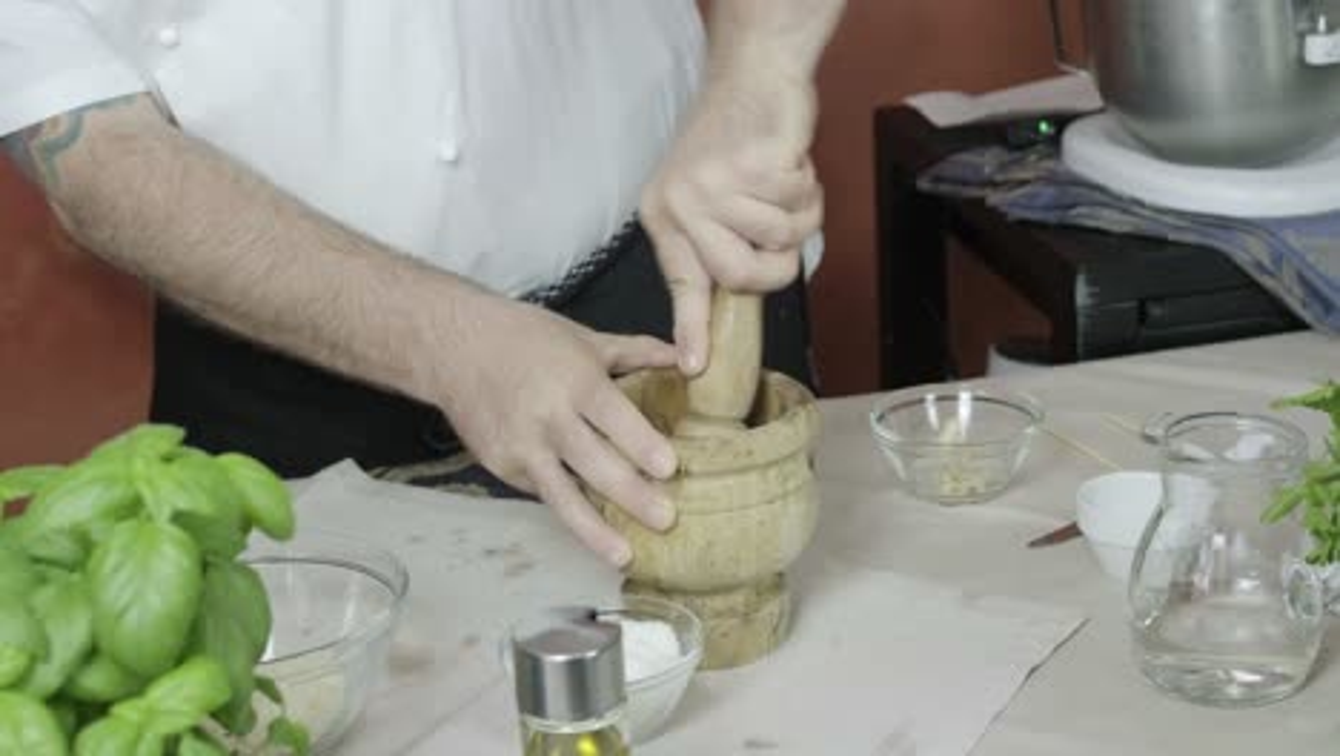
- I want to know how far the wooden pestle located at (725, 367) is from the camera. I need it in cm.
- Approximately 187.6 cm.
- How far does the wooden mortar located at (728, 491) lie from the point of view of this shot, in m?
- Approximately 1.793 m.
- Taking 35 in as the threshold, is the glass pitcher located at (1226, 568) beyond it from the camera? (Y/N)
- Y.
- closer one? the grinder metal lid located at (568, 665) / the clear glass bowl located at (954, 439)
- The grinder metal lid.
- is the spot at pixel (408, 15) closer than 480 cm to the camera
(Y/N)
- Y.
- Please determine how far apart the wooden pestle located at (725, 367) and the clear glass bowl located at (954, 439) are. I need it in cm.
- Approximately 31.2 cm.
